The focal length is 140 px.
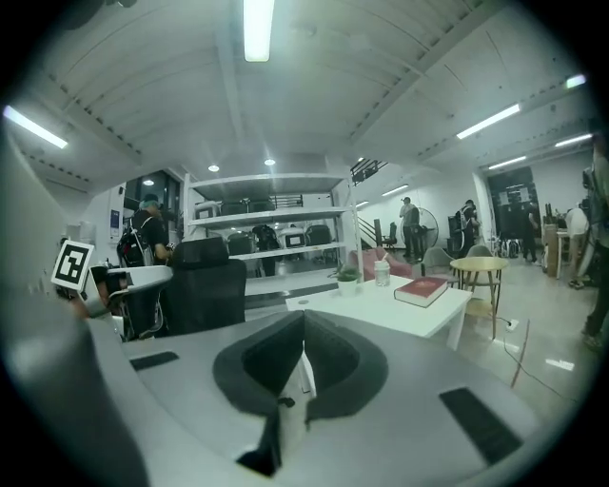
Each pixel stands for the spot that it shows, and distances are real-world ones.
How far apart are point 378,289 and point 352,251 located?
1381 millimetres

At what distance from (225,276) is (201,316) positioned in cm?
27.6

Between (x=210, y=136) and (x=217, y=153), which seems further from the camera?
(x=217, y=153)

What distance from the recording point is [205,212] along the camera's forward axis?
141.8 cm

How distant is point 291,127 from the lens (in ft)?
6.22

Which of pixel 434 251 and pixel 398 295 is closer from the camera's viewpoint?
pixel 398 295

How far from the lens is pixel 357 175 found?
5.43 metres

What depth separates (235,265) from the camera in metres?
0.78

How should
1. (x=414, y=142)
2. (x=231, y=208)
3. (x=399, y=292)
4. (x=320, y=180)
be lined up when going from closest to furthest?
1. (x=399, y=292)
2. (x=231, y=208)
3. (x=320, y=180)
4. (x=414, y=142)

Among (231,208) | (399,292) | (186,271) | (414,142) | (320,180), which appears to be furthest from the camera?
(414,142)

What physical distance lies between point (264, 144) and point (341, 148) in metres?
1.32

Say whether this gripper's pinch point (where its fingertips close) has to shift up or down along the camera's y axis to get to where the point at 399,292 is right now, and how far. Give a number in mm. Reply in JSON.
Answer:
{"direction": "down", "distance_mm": 185}

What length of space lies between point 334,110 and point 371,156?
4.118 ft

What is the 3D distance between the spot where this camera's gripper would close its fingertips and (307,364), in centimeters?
35.1

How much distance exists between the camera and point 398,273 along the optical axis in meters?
1.82

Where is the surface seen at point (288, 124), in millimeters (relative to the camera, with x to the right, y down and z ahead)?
(-229, -1768, 1803)

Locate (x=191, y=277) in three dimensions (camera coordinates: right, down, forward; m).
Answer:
(-0.636, 0.204, 0.680)

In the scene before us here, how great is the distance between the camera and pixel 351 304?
64.0cm

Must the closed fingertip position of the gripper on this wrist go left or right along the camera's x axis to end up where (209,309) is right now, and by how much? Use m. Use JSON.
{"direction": "left", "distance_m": 0.521}

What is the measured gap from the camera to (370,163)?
15.083 feet

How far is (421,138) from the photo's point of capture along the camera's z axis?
6.620 ft

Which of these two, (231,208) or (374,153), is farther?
(374,153)

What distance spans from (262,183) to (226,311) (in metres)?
1.42

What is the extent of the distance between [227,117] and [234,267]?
2.03 meters

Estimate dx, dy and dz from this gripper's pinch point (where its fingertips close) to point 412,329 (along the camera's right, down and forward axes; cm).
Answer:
(35.7, 23.3, 24.8)

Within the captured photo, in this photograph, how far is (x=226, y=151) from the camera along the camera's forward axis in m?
1.99

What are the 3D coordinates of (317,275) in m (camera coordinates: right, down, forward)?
(0.181, 0.465, 1.918)
